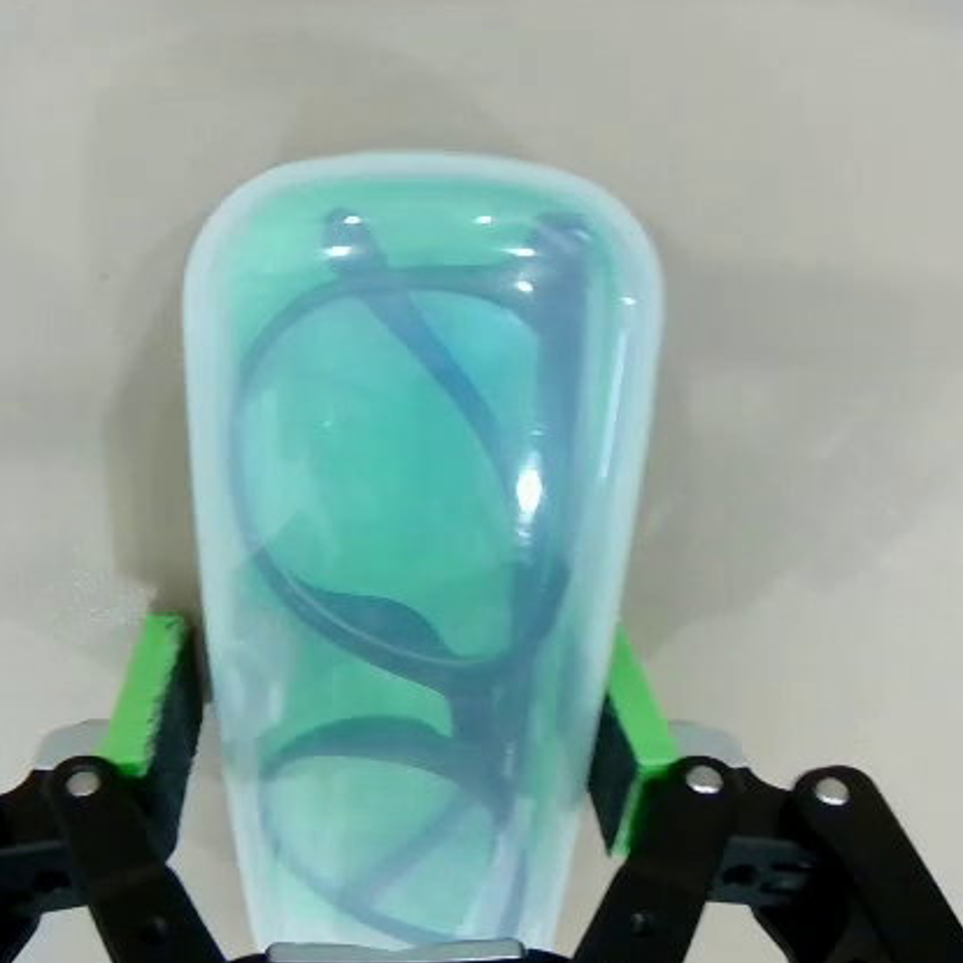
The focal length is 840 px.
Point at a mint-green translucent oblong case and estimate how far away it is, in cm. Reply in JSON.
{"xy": [426, 329], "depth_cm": 11.1}
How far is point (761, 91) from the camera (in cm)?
11.6
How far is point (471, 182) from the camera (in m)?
0.112
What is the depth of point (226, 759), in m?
0.130
